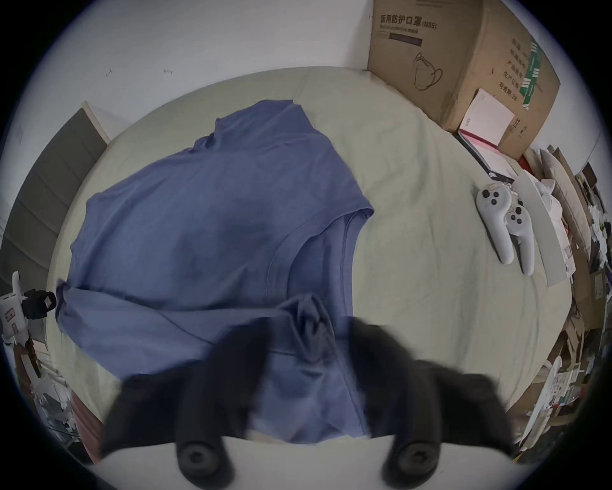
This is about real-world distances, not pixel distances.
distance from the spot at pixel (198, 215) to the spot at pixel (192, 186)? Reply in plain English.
The estimated distance from the spot at pixel (192, 186) to the spot at pixel (198, 215) is 0.062 m.
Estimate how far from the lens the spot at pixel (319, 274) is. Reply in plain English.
From where the picture was taken, the spot at pixel (319, 274) is about 0.165 m away.
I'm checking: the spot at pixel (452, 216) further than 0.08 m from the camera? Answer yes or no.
Yes.
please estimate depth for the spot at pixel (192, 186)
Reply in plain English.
Relative to the camera, the spot at pixel (192, 186) sits at a depth of 0.224 m.
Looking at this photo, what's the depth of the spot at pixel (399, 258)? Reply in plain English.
Along the camera's viewing axis, the spot at pixel (399, 258) is 0.171 m out.
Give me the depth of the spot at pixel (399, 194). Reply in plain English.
The camera sees the spot at pixel (399, 194) at a depth of 0.205 m.
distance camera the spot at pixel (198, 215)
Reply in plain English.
The z-distance from the camera to the spot at pixel (198, 215) is 0.201 m.
